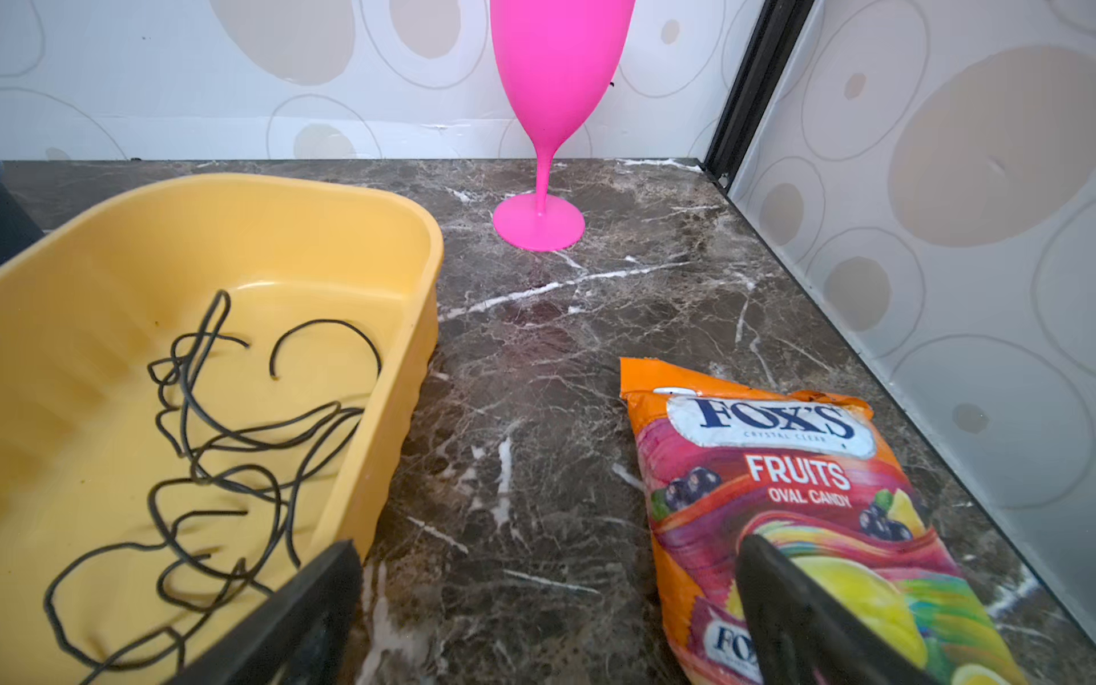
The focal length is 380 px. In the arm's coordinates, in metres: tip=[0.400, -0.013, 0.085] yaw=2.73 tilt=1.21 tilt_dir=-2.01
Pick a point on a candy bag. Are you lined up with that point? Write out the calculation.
Candy bag: pixel (782, 467)
Where the gripper would land if lowered straight down: (531, 615)
Offset right in the image ≈ 0.101 m
Offset up in the image ≈ 0.044 m
Image right, in the arm's axes = (cos(yaw), sin(yaw)) = (cos(2.73), sin(2.73)) = (-0.916, 0.400)
Image up, in the arm's axes = (-sin(yaw), cos(yaw)) = (-0.400, -0.916)
Move = offset right × image right + offset up × image up = 0.101 × (-0.916, 0.400) + 0.044 × (-0.400, -0.916) = (-0.110, 0.000) m
New position = tip + move = (0.400, -0.013) + (-0.110, 0.000) = (0.290, -0.013) m
Length of the move = √((-0.110)² + 0.000²) = 0.110 m
Lined up (within 0.02 m)? 0.110 ≥ 0.02, so no
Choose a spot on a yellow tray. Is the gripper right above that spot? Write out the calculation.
Yellow tray: pixel (314, 250)
Where the gripper would land if lowered straight down: (531, 615)
Offset right in the image ≈ -0.127 m
Offset up in the image ≈ 0.154 m
Image right, in the arm's axes = (cos(yaw), sin(yaw)) = (cos(2.73), sin(2.73)) = (-0.916, 0.400)
Image up, in the arm's axes = (-sin(yaw), cos(yaw)) = (-0.400, -0.916)
Move = offset right × image right + offset up × image up = -0.127 × (-0.916, 0.400) + 0.154 × (-0.400, -0.916) = (0.055, -0.192) m
New position = tip + move = (0.400, -0.013) + (0.055, -0.192) = (0.455, -0.205) m
Length of the move = √(0.055² + (-0.192)²) = 0.200 m
Lined up (within 0.02 m)? 0.200 ≥ 0.02, so no
